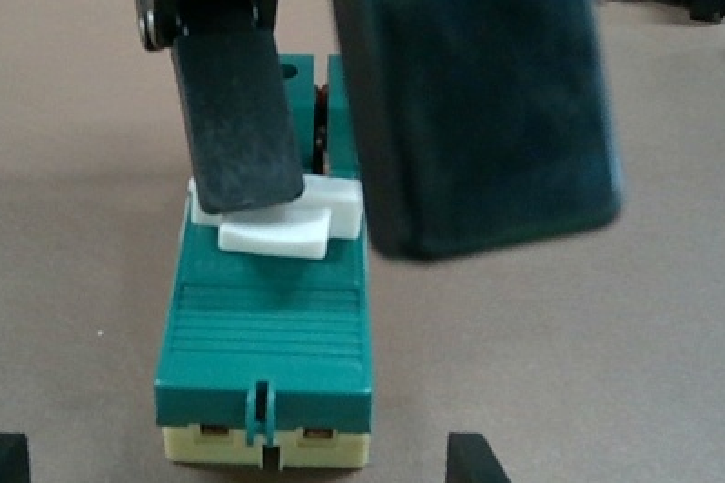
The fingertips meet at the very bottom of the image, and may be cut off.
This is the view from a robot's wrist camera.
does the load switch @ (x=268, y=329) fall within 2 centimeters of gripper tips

no

